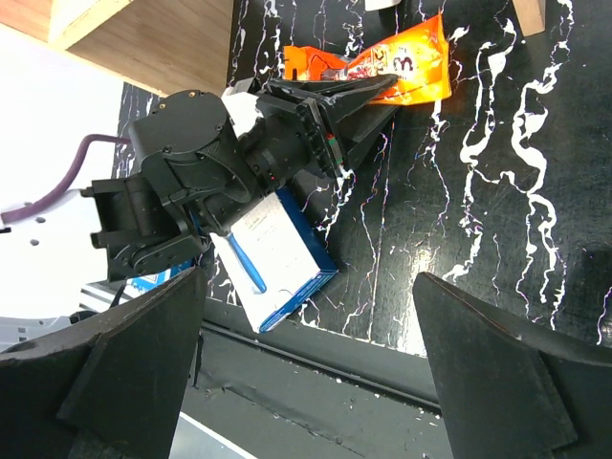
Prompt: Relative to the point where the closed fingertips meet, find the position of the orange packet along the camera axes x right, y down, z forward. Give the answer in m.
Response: 0.091, -0.173, 0.171

